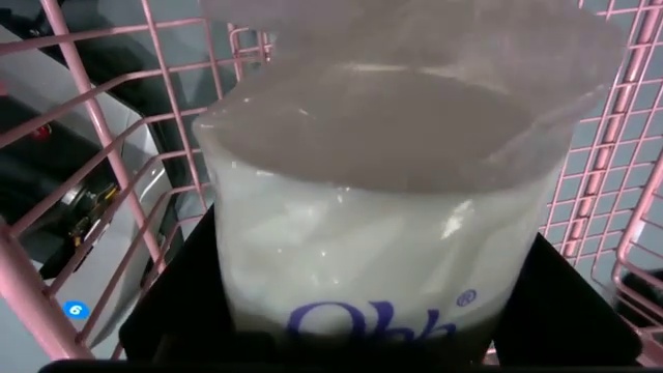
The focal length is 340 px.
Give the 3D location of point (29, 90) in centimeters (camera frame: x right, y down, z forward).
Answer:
(-46.7, -15.1, 51.9)

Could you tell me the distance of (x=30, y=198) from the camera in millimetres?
619

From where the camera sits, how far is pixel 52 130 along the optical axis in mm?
553

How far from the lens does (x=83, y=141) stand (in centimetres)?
56.3

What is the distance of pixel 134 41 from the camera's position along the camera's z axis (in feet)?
2.305

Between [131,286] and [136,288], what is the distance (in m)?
0.018

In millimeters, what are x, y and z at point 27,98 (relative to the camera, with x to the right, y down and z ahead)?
(-475, -140, 524)

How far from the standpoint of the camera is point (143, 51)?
719 mm

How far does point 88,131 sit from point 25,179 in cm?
17.2

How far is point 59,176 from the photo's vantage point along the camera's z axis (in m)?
0.611

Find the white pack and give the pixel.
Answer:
[383,207]

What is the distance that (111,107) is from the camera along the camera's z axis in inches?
21.58

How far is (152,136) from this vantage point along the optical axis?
0.588 metres
